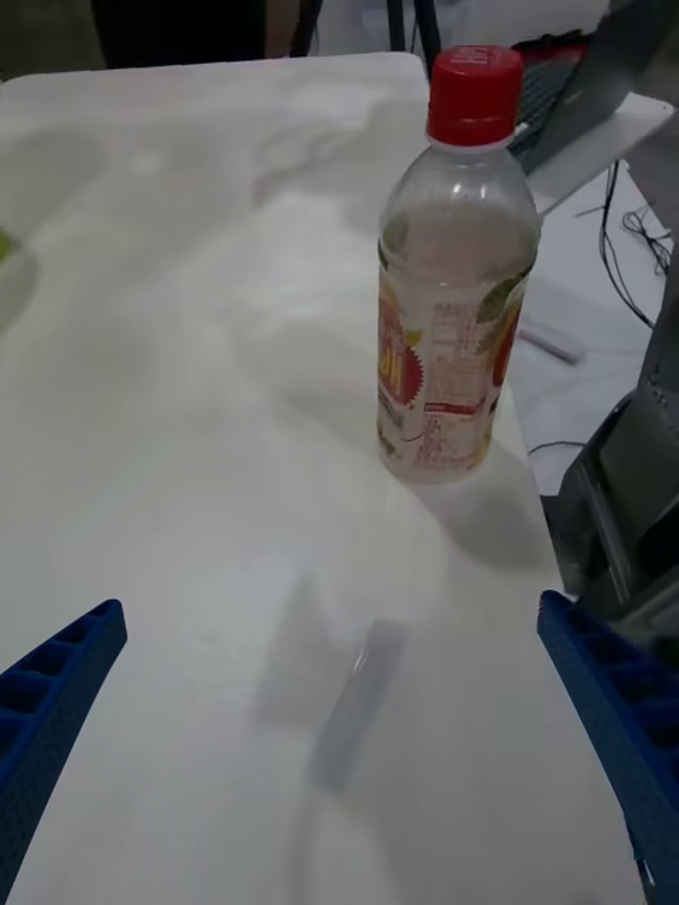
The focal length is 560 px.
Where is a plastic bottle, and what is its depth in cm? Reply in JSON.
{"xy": [459, 249], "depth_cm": 21.2}
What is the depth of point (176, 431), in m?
0.372
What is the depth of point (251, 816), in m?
0.238
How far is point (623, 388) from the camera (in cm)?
147.7
